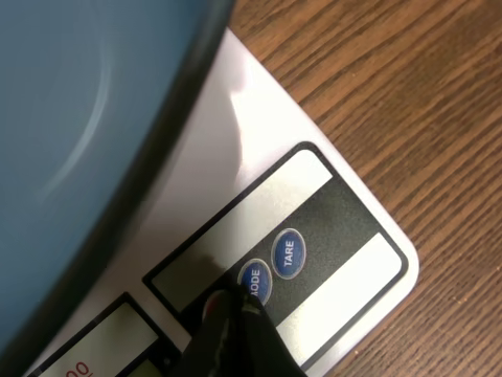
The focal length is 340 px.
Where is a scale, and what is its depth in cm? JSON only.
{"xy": [265, 216], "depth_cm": 10.7}
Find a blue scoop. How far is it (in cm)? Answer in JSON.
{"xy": [53, 84], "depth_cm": 9.8}
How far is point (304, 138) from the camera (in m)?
0.11
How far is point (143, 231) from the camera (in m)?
0.10
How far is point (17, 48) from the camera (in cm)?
9.8
